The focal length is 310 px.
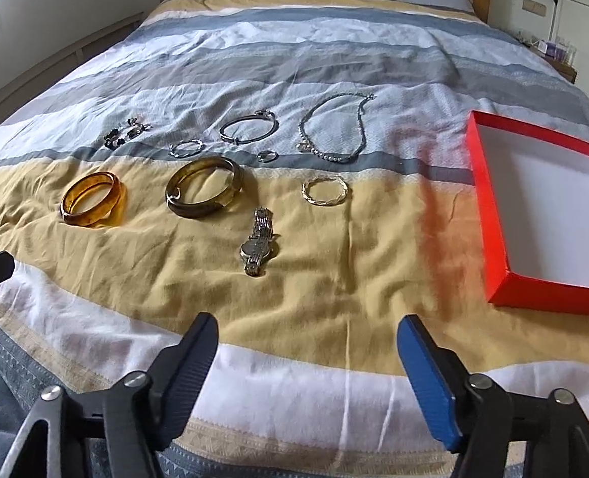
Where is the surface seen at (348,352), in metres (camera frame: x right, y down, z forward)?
(0.031, 0.066, 0.171)

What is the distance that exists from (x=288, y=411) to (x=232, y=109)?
0.366 m

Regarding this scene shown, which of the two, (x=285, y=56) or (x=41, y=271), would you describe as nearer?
(x=41, y=271)

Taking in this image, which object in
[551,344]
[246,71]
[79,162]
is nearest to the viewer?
[551,344]

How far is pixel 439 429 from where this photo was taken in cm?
6.3

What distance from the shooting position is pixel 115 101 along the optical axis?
46.6cm

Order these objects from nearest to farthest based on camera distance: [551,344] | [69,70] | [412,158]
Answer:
[551,344], [412,158], [69,70]

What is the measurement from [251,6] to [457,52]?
102.2cm

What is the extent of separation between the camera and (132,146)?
0.335 metres

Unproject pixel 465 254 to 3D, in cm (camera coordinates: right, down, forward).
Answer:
(12.8, 1.2, 20.9)

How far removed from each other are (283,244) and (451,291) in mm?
125

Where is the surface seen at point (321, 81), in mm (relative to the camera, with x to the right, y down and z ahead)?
(37, -233, 418)

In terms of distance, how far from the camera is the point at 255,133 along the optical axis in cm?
34.2

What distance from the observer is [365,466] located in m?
0.128

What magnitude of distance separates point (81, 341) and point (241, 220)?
0.160m

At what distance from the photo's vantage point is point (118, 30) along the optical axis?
1532 mm

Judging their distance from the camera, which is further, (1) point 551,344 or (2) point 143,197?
(2) point 143,197

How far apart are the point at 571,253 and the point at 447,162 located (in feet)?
0.496

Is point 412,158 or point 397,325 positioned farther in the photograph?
point 412,158

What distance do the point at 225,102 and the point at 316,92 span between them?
0.127 meters

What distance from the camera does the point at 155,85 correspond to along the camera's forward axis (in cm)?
48.6

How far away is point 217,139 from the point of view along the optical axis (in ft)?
1.124

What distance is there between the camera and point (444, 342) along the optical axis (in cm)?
16.7
